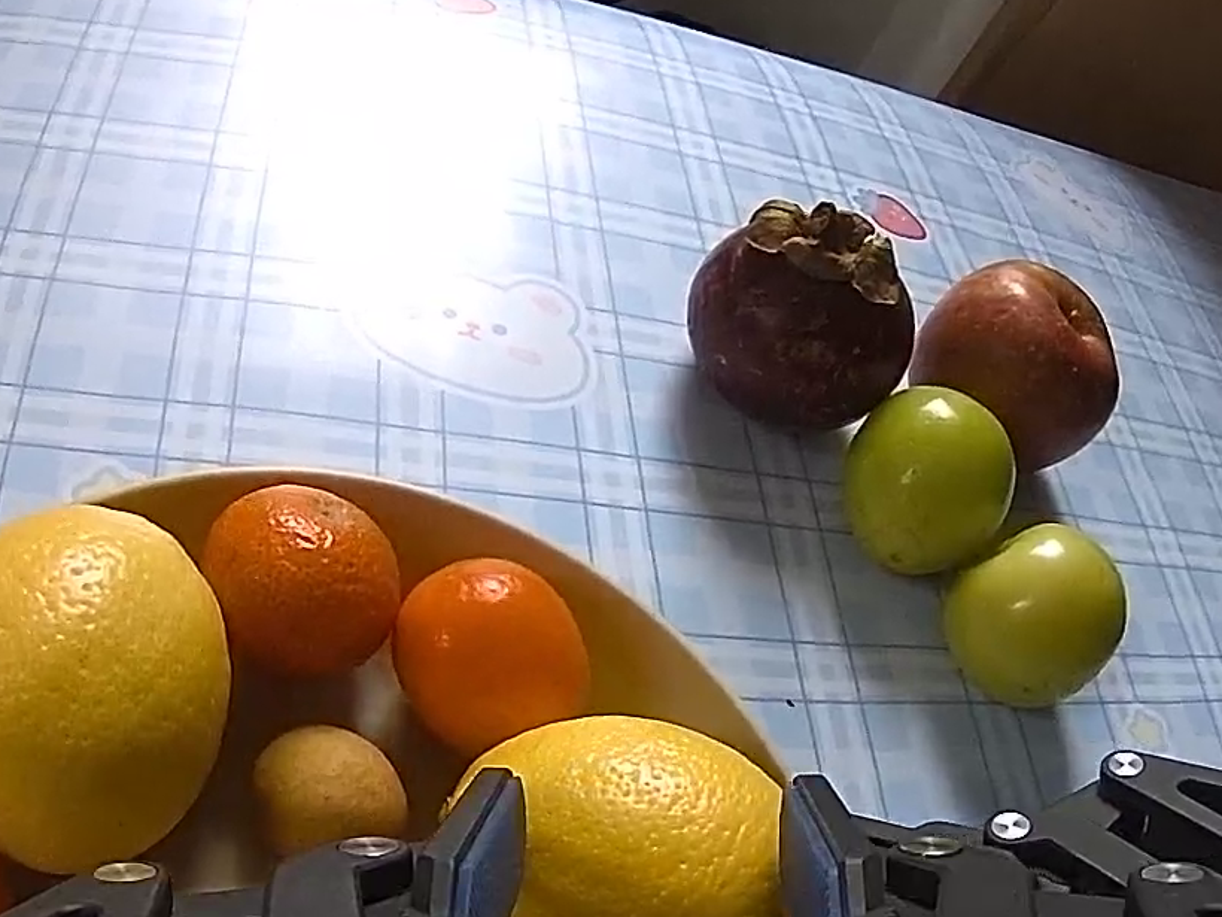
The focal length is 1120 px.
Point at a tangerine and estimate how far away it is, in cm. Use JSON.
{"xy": [486, 644], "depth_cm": 18.7}
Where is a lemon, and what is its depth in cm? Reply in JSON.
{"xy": [63, 671], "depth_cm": 13.5}
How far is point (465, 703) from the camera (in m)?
0.187
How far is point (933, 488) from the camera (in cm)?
26.5
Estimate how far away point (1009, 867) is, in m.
0.099
